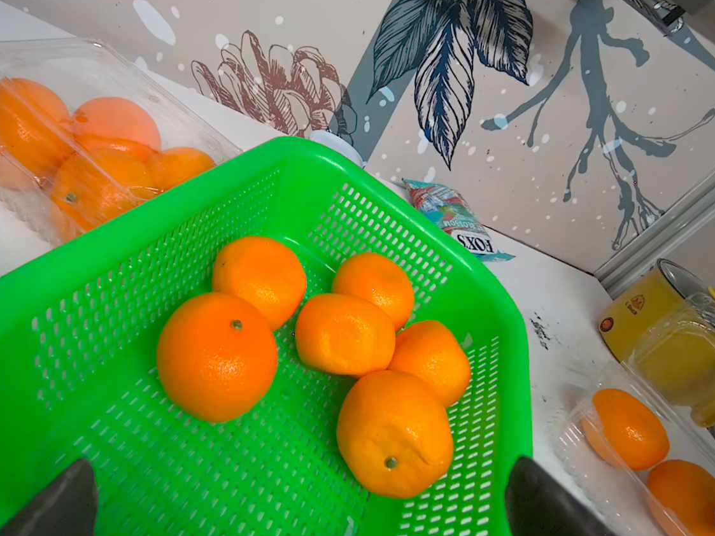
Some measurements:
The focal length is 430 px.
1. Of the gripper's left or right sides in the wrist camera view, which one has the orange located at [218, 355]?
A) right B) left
B
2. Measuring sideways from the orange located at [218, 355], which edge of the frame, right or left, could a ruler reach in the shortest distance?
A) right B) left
B
